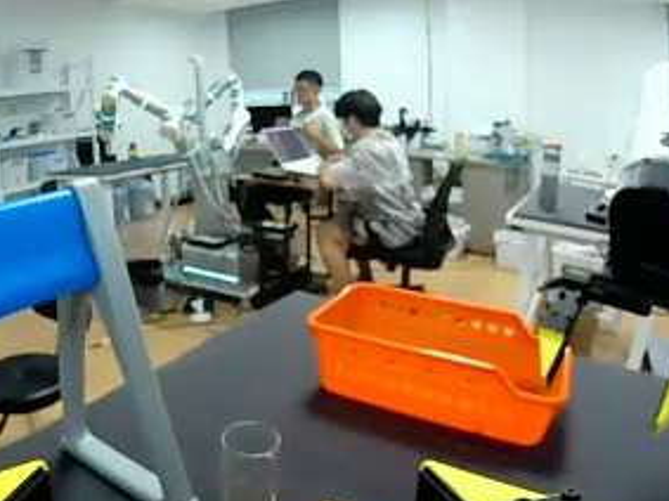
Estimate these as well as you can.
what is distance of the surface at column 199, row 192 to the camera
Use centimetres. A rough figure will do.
Around 300 centimetres.
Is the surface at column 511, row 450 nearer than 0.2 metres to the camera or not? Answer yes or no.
no
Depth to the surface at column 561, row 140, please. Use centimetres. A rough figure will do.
I'd estimate 471 centimetres.
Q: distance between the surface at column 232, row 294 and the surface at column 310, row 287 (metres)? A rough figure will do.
Best guess: 0.57 metres.
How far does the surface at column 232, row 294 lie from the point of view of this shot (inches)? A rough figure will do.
It's roughly 108 inches from the lens.
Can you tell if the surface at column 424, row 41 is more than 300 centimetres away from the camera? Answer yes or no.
yes
